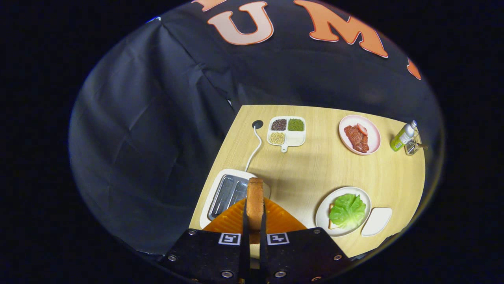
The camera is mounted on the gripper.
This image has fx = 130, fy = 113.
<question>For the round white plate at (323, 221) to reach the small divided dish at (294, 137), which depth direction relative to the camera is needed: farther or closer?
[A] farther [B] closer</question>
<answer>[A] farther</answer>
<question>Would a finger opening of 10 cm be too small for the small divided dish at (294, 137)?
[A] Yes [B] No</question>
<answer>[A] Yes</answer>
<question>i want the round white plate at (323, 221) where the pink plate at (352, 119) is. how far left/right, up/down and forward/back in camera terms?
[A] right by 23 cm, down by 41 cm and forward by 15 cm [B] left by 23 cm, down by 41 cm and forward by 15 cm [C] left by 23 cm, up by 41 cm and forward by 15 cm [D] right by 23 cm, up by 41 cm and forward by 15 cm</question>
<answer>[D] right by 23 cm, up by 41 cm and forward by 15 cm</answer>
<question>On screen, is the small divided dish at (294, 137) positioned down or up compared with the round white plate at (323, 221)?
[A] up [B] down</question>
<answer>[A] up</answer>
